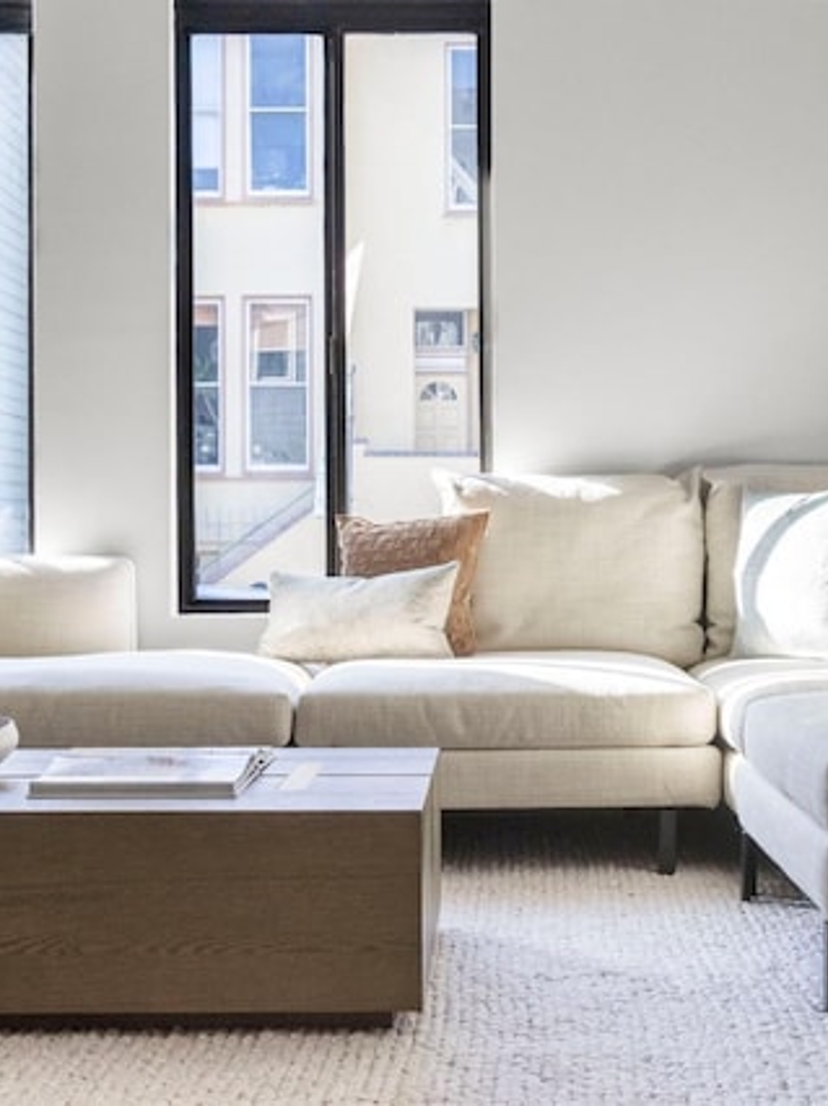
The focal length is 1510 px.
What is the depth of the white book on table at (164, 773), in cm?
247.3
